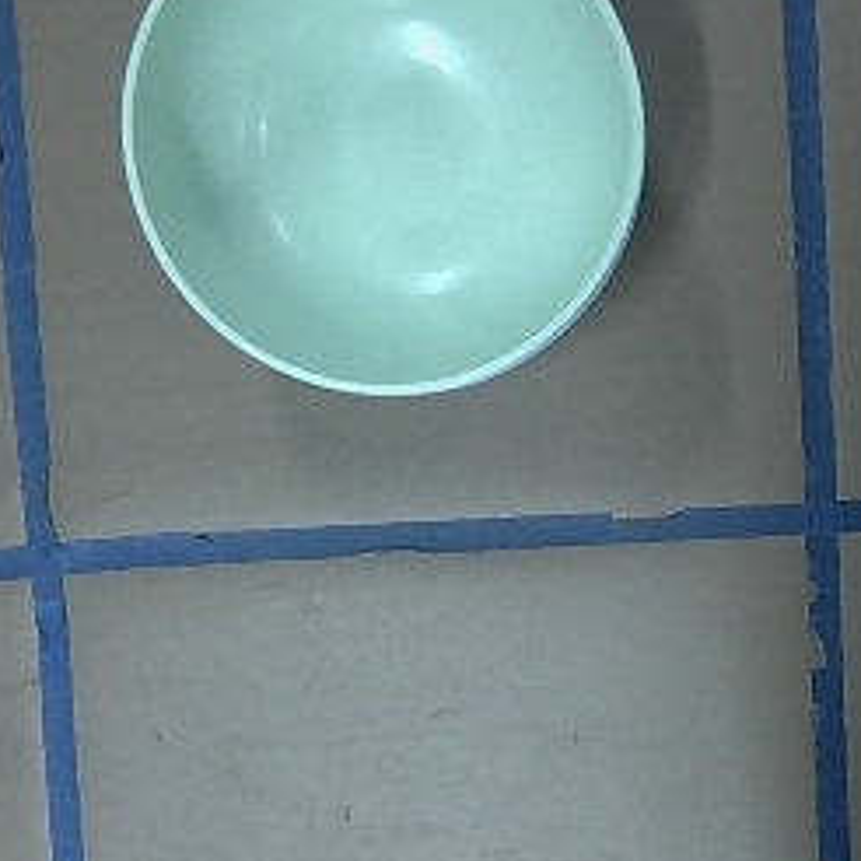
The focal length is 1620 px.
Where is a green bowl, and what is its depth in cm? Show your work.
Pixel: (379, 103)
Opposite edges: (124, 129), (642, 129)
Size in pixels = 642 - 124 = 518 px
True size ≈ 13.9 cm
Distance from the camera = focal length * true size / size in pixels = 1620 * 13.9 / 518 = 43.5 cm
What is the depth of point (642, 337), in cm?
49.7
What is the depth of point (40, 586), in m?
0.509
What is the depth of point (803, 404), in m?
0.497
